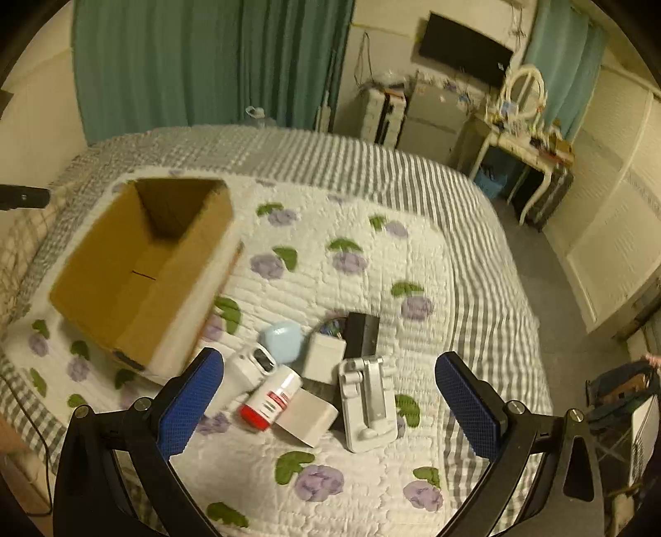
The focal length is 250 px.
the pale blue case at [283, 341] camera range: 29.3 centimeters
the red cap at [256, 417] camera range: 22.2 centimeters
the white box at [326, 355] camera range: 28.2 centimeters
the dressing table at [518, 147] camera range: 115.2 centimeters
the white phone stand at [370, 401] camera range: 24.8 centimeters
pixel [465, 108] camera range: 130.9 centimeters
